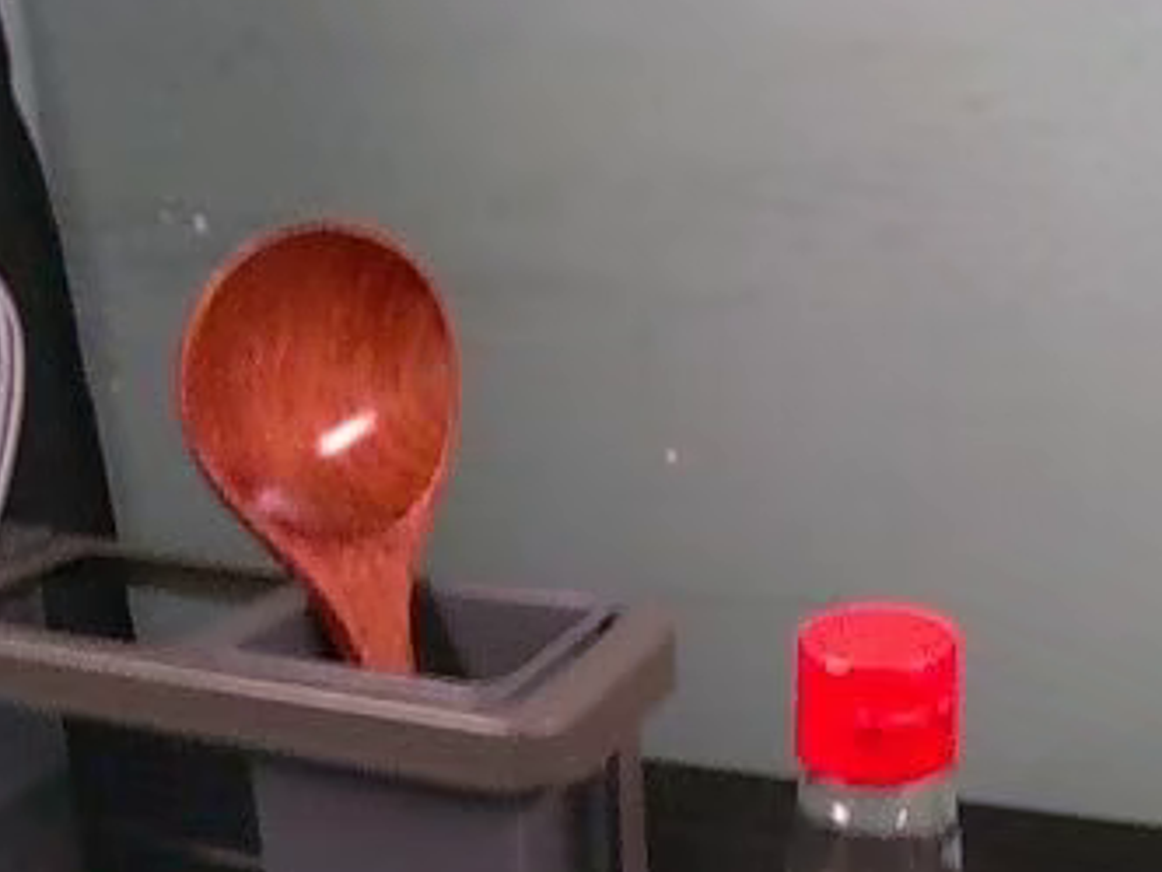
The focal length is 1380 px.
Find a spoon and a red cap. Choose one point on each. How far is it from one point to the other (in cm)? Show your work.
Spoon: pixel (316, 344), depth ≈ 28.6 cm
Red cap: pixel (876, 667), depth ≈ 22.8 cm
Difference across the image ≈ 12.5 cm
Depth difference = 28.6 - 22.8 = 5.8 cm
Total distance = sqrt(difference across the image^2 + depth difference^2) = sqrt(12.5^2 + 5.8^2) = 13.8 cm
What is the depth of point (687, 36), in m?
0.773
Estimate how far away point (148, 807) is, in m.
0.536
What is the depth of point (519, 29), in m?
0.799
